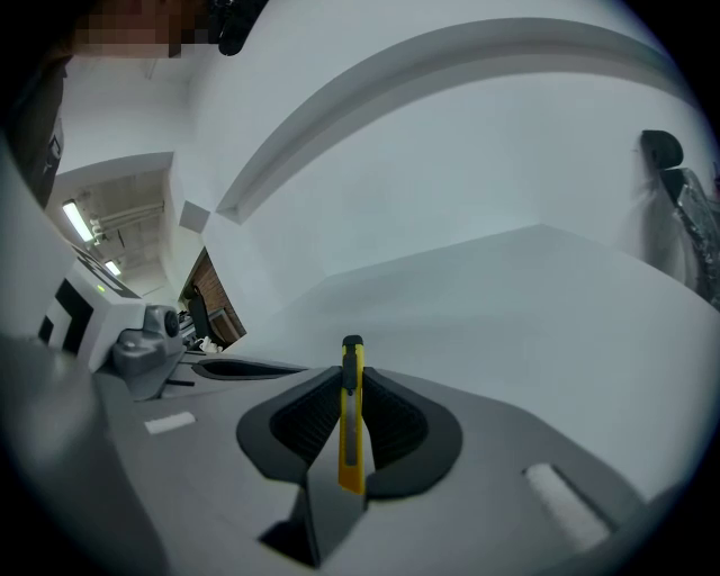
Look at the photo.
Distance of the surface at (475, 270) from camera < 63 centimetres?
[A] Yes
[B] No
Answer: A
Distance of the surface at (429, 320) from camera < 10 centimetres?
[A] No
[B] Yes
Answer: A
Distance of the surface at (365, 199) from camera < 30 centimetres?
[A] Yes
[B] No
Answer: B
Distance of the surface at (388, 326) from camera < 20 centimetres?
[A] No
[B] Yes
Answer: A
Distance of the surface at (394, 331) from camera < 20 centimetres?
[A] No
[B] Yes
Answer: A
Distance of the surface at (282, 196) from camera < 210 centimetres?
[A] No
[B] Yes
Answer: B
